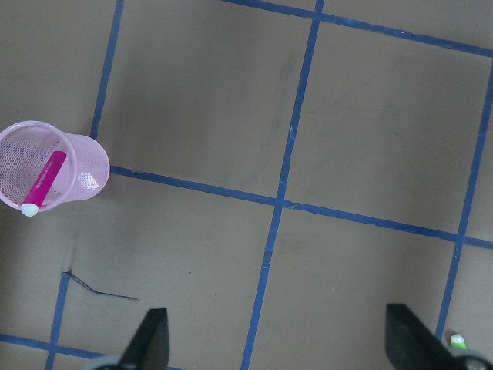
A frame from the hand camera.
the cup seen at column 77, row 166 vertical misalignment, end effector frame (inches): 2 up
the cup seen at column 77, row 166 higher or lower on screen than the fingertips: higher
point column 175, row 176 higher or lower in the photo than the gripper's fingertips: higher
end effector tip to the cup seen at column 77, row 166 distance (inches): 11
